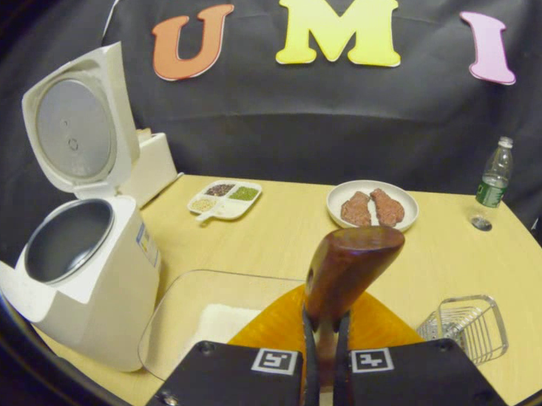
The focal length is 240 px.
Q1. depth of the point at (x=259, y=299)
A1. 31.6 centimetres

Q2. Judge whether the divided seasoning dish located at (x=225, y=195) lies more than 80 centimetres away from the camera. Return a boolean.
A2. false

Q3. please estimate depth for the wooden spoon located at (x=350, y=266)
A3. 7.5 centimetres

